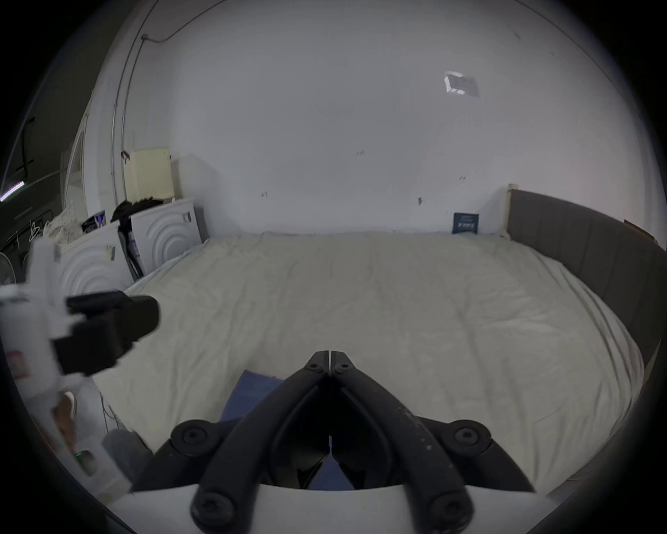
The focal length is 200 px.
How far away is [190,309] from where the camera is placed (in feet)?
1.521

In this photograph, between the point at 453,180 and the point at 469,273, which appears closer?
the point at 469,273

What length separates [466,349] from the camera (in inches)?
11.69

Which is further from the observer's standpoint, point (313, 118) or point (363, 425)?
point (313, 118)

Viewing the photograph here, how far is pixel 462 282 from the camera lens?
50.4cm

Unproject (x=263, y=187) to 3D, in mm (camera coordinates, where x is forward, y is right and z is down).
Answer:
(1178, -461, -523)

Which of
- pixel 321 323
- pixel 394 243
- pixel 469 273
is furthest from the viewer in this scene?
pixel 394 243

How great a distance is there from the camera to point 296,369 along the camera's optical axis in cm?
30.3

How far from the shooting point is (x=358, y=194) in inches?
42.97

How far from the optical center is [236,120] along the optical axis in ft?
3.277

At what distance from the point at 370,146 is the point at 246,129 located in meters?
0.829

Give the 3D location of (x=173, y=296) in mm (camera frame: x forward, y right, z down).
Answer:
(527, -549, 98)

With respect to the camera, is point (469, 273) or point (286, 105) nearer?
point (469, 273)

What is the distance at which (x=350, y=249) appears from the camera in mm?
817

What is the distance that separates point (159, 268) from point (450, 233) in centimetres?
159.8

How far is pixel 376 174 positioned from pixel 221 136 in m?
1.127

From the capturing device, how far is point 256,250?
888 millimetres

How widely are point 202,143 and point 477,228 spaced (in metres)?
2.043

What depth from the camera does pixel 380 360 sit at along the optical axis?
0.311 metres

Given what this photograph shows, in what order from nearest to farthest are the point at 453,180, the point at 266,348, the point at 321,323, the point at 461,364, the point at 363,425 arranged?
the point at 363,425, the point at 461,364, the point at 266,348, the point at 321,323, the point at 453,180

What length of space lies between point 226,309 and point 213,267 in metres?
0.365

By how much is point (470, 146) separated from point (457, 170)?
0.613 feet

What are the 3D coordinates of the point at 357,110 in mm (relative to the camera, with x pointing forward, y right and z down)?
(885, 133, -889)
